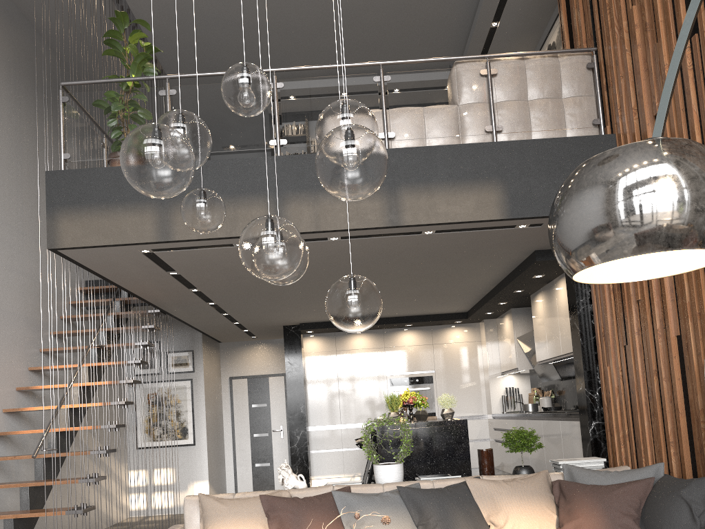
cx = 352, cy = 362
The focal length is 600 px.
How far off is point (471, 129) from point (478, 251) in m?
1.11

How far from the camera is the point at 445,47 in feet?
25.8

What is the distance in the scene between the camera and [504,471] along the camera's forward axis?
8258mm

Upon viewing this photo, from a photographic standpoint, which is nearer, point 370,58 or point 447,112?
point 447,112

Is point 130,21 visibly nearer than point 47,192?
No

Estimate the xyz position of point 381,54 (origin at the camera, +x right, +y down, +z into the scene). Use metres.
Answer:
(0.38, -4.05, 7.91)

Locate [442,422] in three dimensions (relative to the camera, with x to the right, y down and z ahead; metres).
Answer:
(0.89, 0.59, 5.94)

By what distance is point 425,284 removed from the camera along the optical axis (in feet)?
21.7

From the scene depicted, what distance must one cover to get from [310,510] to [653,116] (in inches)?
135

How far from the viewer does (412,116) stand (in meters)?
4.65

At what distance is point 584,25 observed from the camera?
5022 mm

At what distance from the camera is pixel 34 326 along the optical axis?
256 inches

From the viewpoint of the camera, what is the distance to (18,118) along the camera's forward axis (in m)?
6.46

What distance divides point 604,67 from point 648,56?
2.51 feet

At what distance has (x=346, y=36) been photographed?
7505 millimetres

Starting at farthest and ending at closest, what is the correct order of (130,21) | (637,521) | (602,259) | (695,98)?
(130,21), (695,98), (637,521), (602,259)

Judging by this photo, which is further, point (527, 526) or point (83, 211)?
point (83, 211)

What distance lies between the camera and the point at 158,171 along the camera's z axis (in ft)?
6.18

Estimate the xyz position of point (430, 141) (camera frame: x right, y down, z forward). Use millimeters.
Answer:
(605, -1712, 4667)

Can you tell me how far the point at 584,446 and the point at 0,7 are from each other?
726 centimetres

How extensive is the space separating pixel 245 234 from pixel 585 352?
390 cm

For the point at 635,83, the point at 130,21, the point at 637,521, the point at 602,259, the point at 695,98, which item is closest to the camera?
the point at 602,259

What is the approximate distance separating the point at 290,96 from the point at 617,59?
245cm
